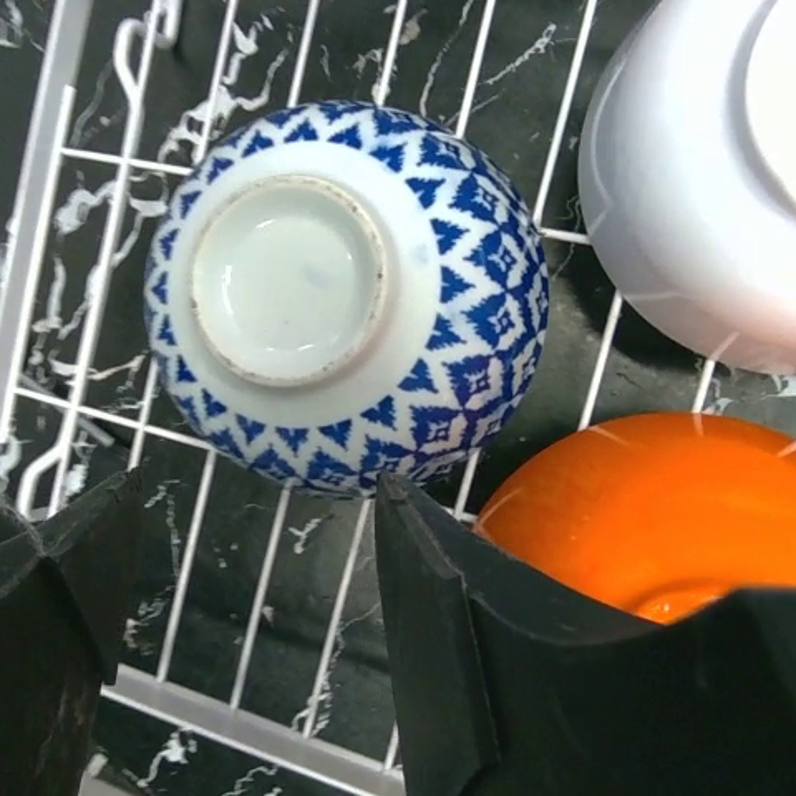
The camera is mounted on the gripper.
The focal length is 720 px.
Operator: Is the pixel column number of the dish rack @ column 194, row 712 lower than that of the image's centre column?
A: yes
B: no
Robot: A
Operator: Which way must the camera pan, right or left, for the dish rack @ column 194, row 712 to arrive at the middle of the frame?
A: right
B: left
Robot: B
